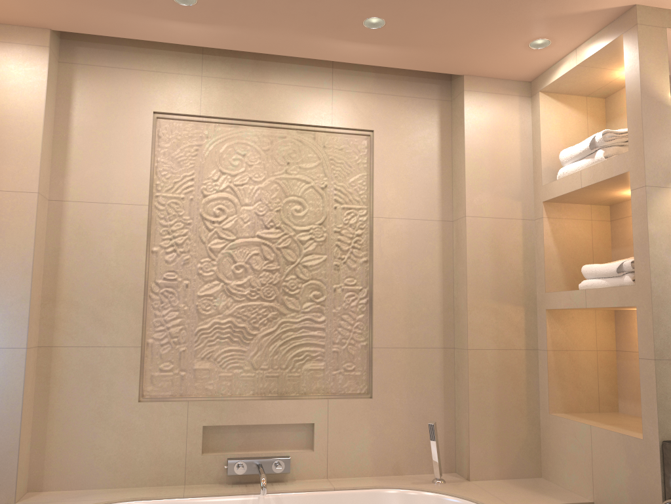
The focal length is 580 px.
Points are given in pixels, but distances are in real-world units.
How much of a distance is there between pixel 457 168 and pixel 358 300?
0.83 m

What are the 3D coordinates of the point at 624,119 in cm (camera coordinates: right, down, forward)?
(141, -65, 284)

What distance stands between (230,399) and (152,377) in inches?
14.3

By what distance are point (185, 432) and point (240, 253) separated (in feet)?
2.76

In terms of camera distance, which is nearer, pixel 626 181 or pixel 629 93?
pixel 629 93

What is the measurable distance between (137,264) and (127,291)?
0.12m

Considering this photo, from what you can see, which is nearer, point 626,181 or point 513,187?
point 626,181

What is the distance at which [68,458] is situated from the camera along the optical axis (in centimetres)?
247

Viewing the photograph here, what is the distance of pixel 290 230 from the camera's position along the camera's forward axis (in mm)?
2816

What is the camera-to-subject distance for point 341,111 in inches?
115

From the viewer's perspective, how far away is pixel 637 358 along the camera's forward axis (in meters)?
2.70

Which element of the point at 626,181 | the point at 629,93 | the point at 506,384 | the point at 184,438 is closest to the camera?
the point at 629,93

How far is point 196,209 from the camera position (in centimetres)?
273

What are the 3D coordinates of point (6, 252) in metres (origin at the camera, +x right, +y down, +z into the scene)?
(-1.34, 0.00, 2.37)

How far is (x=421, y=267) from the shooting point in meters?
2.91

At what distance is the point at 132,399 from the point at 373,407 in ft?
3.62

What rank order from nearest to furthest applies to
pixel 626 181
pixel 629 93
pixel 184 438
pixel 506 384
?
pixel 629 93 → pixel 626 181 → pixel 184 438 → pixel 506 384

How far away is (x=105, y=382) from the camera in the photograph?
8.32ft

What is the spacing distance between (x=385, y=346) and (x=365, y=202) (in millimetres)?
720

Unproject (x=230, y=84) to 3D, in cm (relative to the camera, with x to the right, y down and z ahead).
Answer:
(-51, -81, 281)

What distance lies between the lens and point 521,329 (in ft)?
9.27

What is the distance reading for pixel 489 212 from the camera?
113 inches
